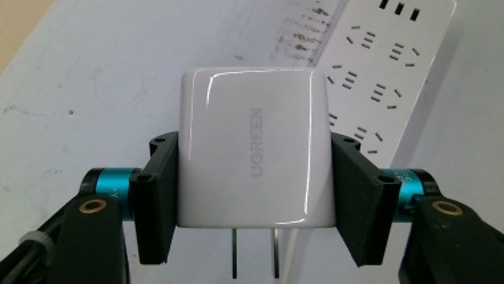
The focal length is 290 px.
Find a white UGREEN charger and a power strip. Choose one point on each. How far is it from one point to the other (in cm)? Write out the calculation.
White UGREEN charger: at (255, 148), depth ≈ 9.6 cm
Power strip: at (379, 54), depth ≈ 24.5 cm
Difference across the image ≈ 14.6 cm
Depth difference = 24.5 - 9.6 = 14.9 cm
Straight-line distance = √(difference across the image² + depth difference²) = √(14.6² + 14.9²) = 20.9 cm
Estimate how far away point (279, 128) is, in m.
0.10
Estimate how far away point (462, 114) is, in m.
0.26
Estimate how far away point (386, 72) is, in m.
0.24
